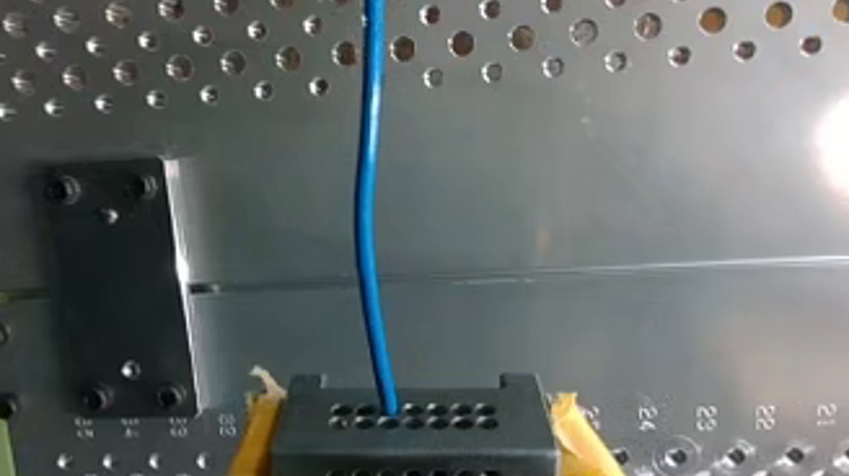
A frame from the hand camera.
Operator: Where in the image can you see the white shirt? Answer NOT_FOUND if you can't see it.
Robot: NOT_FOUND
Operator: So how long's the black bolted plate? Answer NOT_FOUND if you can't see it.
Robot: 98 mm
